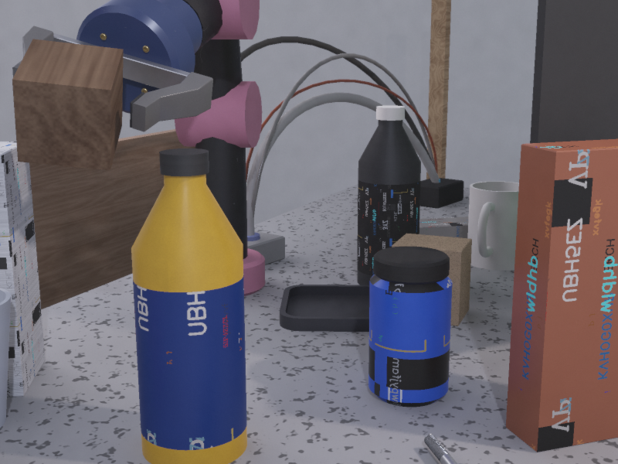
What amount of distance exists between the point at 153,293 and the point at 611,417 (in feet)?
1.03

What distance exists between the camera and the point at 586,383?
21.72 inches

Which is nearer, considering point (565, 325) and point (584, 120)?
point (565, 325)

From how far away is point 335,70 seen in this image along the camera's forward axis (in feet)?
14.29

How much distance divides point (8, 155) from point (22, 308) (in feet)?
0.39

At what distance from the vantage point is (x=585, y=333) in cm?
54.3

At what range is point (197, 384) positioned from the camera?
51.6 centimetres

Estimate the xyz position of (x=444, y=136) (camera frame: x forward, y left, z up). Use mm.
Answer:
(3348, -541, 381)

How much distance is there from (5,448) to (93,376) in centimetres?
12.5

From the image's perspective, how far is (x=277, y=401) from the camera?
0.63m

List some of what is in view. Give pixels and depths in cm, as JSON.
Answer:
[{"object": "bottle", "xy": [189, 321], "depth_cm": 50.6}, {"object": "block", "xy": [69, 104], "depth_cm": 52.4}]

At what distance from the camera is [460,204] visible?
53.16 inches

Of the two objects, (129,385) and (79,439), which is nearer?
(79,439)

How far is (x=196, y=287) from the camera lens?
50.2cm

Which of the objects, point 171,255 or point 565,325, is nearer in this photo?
point 171,255

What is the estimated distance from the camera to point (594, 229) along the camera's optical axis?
52.7 centimetres

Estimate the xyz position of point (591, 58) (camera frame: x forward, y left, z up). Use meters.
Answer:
(0.582, -0.196, 0.120)

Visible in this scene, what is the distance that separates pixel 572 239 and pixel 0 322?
379 millimetres
